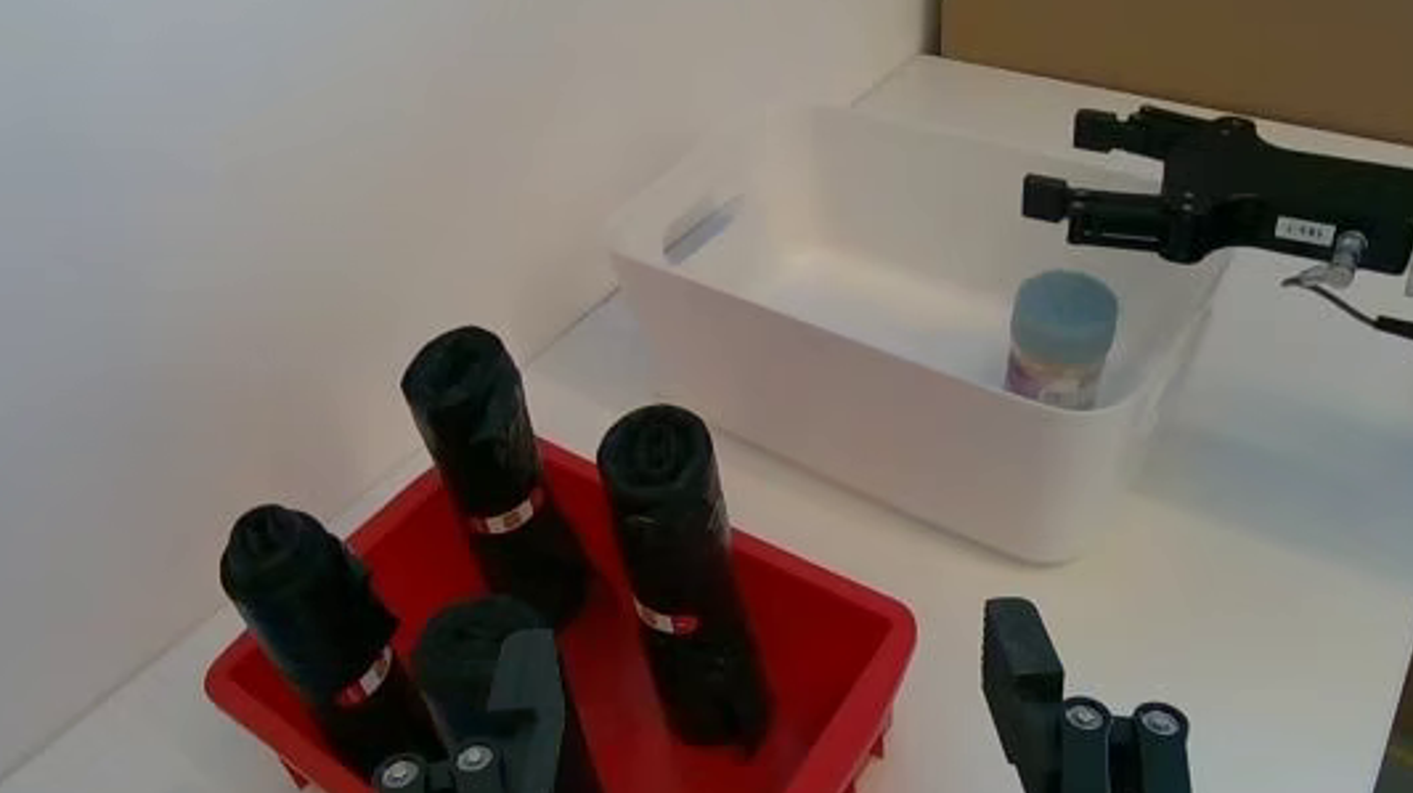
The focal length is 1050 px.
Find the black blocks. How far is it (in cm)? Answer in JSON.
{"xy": [685, 545], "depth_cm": 36.8}
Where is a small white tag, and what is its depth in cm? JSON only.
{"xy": [1308, 229], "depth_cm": 40.8}
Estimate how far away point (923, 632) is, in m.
0.492
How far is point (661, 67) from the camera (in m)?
0.708
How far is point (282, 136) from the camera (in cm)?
49.5
